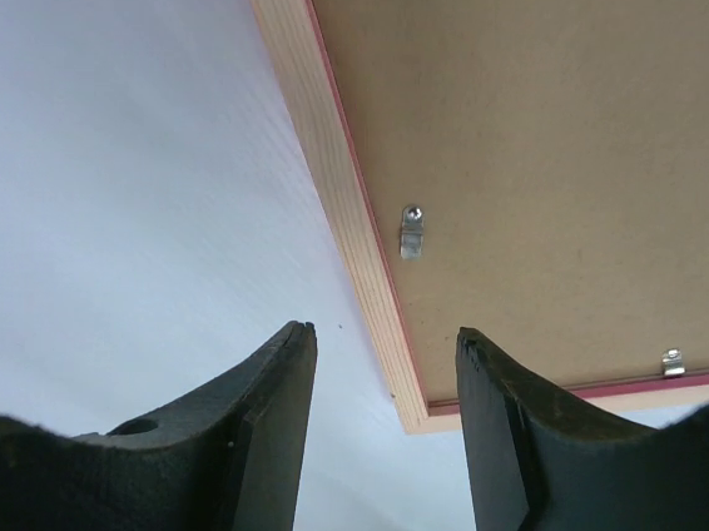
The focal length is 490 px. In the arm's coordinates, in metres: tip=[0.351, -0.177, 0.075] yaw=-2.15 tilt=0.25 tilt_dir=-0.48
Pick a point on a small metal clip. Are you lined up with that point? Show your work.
Small metal clip: pixel (412, 214)
Spot straight below the gripper: (388, 247)
Offset right in the image ≈ 0.009 m
Offset up in the image ≈ 0.015 m
Image right, in the arm's axes = (cos(yaw), sin(yaw)) = (cos(-2.15), sin(-2.15)) = (-0.547, -0.837)
Image up, in the arm's axes = (-sin(yaw), cos(yaw)) = (0.837, -0.547)
Move = offset right × image right + offset up × image up = 0.009 × (-0.547, -0.837) + 0.015 × (0.837, -0.547) = (0.008, -0.016) m
Goal = tip + move = (0.351, -0.177) + (0.008, -0.016) = (0.359, -0.193) m
Length of the move = √(0.008² + (-0.016)²) = 0.018 m
Lined up (within 0.02 m)? 0.018 < 0.02, so yes
